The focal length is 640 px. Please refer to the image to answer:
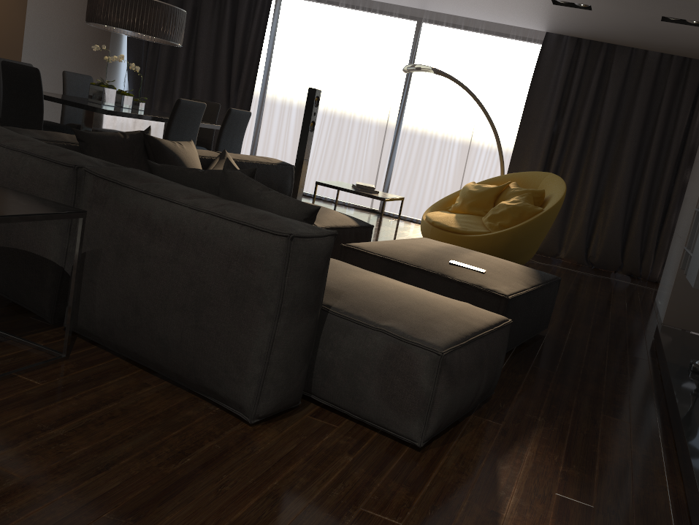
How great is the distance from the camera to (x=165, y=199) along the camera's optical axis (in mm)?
2408

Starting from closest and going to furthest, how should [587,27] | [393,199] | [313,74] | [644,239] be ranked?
1. [393,199]
2. [587,27]
3. [644,239]
4. [313,74]

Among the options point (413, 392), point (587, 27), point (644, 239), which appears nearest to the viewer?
point (413, 392)

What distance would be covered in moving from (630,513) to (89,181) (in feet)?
7.56

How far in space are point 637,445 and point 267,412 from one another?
5.11ft

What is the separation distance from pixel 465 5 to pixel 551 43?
120 centimetres

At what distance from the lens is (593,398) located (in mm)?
3070

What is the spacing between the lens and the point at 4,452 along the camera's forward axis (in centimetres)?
188

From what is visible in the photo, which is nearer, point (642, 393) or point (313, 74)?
point (642, 393)

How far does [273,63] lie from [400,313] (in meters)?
6.77

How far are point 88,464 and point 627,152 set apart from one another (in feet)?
21.6

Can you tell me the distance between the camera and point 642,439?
269 cm

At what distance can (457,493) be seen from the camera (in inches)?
80.0

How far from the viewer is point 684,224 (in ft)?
17.6

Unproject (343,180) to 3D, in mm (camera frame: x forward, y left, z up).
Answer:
(8394, 69, 1058)

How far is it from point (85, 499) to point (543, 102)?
664 cm

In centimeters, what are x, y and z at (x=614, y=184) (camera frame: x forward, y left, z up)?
(706, -303, 89)

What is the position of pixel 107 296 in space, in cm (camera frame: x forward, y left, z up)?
(251, 89, -12)

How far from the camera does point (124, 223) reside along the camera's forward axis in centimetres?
247

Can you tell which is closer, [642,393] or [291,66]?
[642,393]

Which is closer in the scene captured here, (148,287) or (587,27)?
(148,287)

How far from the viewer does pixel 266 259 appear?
84.3 inches

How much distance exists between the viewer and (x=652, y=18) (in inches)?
209
